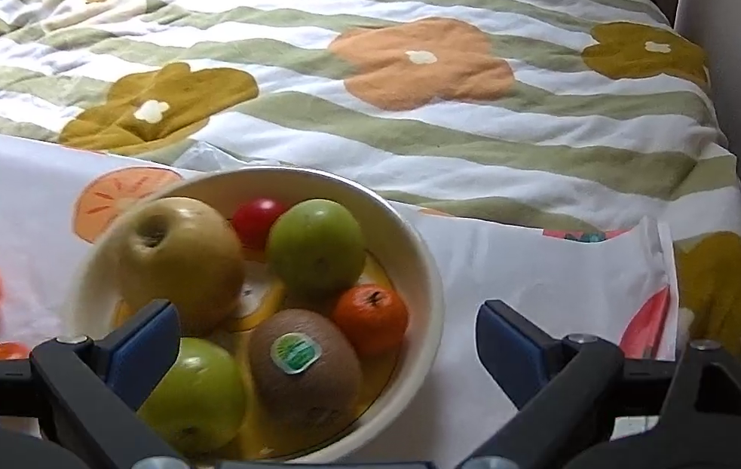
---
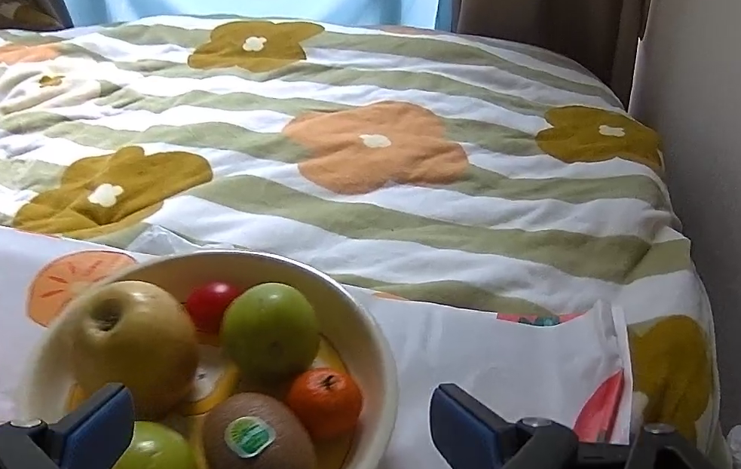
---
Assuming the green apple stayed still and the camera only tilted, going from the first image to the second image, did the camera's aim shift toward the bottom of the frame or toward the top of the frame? toward the top of the frame
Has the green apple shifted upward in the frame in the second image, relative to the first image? no
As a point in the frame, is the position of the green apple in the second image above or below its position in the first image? below
